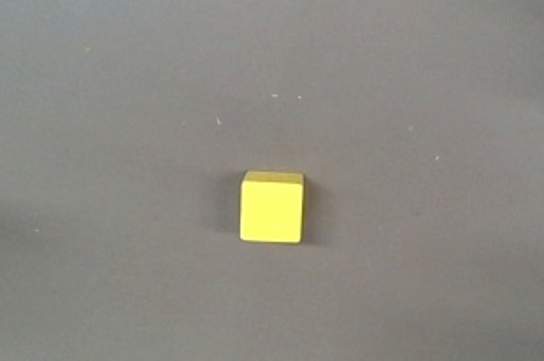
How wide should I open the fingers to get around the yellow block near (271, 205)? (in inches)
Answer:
approximately 2.1 in
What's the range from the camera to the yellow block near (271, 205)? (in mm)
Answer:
approximately 556 mm
